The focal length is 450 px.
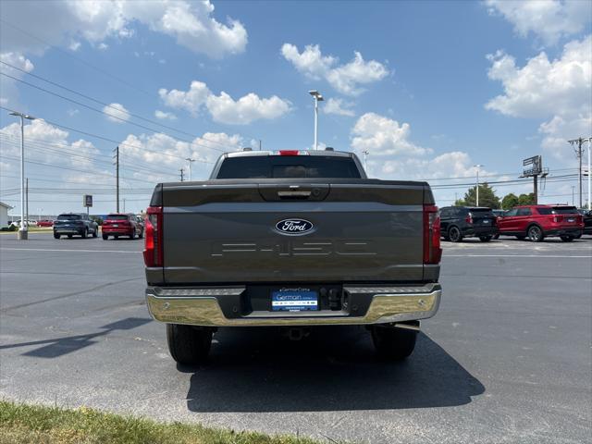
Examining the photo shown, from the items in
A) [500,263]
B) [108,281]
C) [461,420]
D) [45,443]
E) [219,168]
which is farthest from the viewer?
[500,263]

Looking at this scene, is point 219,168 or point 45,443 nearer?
point 45,443

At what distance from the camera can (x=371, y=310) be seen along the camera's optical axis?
352cm

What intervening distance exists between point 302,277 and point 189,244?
0.91m

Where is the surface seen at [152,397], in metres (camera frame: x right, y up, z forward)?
(-1.22, -1.48, 3.81)

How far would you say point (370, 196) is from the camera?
357 cm

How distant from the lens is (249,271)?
3.51 metres

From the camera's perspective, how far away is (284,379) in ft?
13.9

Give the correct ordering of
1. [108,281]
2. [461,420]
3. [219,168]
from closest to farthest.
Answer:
[461,420] < [219,168] < [108,281]

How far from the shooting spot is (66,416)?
3213 millimetres

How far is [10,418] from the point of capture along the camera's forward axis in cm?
314

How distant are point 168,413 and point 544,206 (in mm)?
22941

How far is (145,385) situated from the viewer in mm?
4074

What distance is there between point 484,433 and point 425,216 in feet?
5.29

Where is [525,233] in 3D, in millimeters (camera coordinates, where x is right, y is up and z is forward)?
(11838, -595, 23234)

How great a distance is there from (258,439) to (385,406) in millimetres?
1202

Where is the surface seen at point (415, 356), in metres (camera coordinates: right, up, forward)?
(1.32, -1.48, 4.96)

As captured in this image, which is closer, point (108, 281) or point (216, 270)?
point (216, 270)

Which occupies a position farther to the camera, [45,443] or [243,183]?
[243,183]

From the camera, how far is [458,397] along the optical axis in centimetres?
383

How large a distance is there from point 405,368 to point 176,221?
2736mm

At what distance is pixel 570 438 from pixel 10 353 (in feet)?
17.7

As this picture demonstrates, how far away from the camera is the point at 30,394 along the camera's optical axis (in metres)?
3.86
